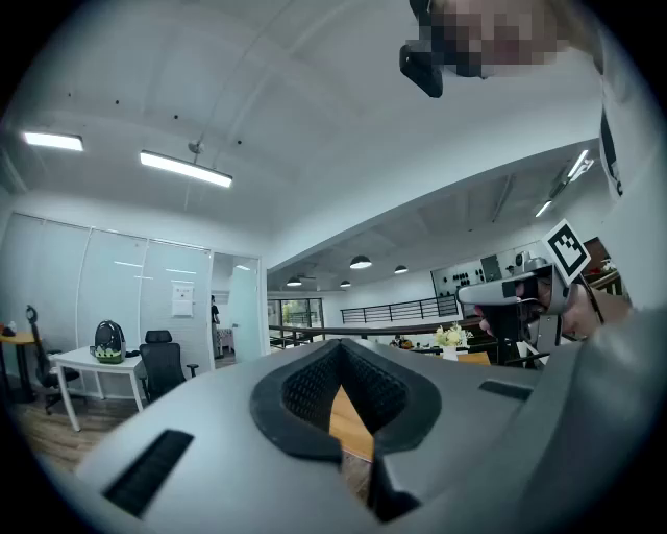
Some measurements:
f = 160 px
Operator: farther from camera: the point at (415,139) than the point at (273,250)? Yes or no?
Robot: no
Operator: I want to know how far the point at (222,162) is from the point at (273,250).
Robot: about 188 centimetres
Operator: closer one? the point at (403,175) / the point at (235,261)
Robot: the point at (403,175)
Operator: Give the depth of the point at (303,153) relative to the camera.
Robot: about 224 centimetres
